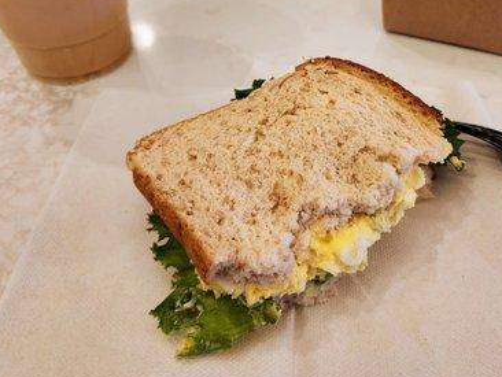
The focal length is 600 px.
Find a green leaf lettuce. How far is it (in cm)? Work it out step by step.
Position in the image: (200, 303)
Endpoints: (148, 215), (236, 340)
Size in the image = sqrt((236 - 148)**2 + (340 - 215)**2) = 153 px
Physical size ~ 5.1 cm
Depth = focal length * physical size / size in the image = 600 * 5.1 / 153 = 20.0 cm
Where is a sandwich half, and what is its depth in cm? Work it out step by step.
Position in the image: (287, 187)
Endpoints: (158, 258), (421, 102)
Size in the image = sqrt((421 - 158)**2 + (258 - 102)**2) = 306 px
Physical size ~ 11.3 cm
Depth = focal length * physical size / size in the image = 600 * 11.3 / 306 = 22.2 cm
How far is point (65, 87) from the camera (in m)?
0.294
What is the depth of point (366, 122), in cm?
23.2
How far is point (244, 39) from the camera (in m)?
0.332
